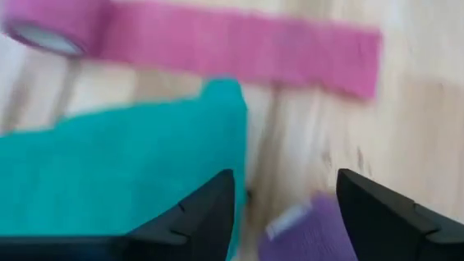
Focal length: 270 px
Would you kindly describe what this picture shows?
A blurry close view shows a partly unrolled pink roll, a teal piece and a purple piece on a light wooden surface, with dark gripper fingers at the bottom edge.
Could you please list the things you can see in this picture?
Pink tape roll, teal piece, purple piece, wooden surface, black gripper
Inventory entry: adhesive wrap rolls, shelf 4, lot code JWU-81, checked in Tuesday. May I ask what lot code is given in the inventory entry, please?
The lot code is JWU-81.
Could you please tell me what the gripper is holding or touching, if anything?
Possibly the purple piece; it's unclear
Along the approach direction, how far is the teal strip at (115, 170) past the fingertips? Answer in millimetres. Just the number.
57
